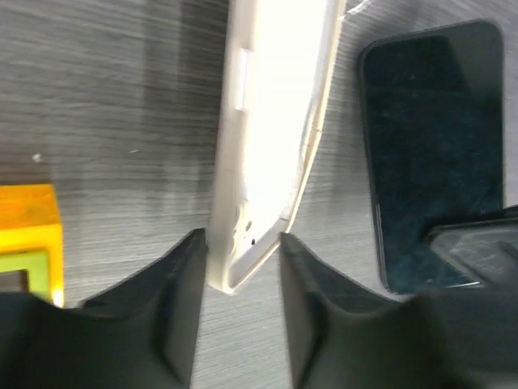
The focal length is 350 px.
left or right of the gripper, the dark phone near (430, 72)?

Right.

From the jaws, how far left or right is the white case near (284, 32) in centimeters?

Right: 1.7 cm.

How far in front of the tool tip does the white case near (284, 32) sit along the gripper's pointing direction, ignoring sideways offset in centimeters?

4.9 cm.

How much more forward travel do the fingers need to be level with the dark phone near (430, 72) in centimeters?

8.0 cm.

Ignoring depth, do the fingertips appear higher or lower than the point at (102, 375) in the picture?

Higher.

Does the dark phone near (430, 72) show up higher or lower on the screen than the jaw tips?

Higher.

